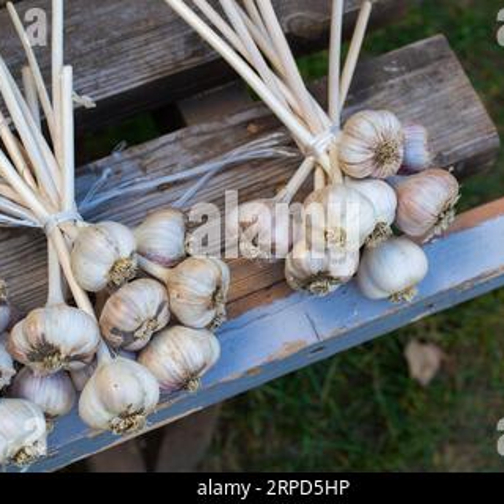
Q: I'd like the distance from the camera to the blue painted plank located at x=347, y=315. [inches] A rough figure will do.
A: roughly 35 inches
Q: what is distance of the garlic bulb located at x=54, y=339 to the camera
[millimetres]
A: roughly 787 millimetres
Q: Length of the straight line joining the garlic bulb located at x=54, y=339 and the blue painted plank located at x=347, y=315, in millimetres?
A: roughly 192 millimetres
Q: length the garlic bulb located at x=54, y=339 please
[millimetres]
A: roughly 49 millimetres
